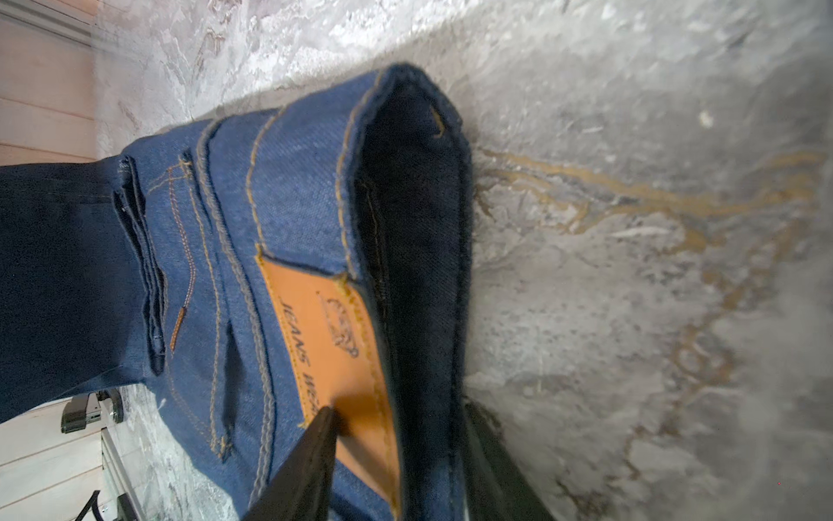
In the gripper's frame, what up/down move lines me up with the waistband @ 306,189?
Up by 6.8 centimeters.
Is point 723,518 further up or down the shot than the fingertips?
Down.
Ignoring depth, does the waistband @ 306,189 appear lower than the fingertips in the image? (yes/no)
No.
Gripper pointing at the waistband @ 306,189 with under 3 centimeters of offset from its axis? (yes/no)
No.
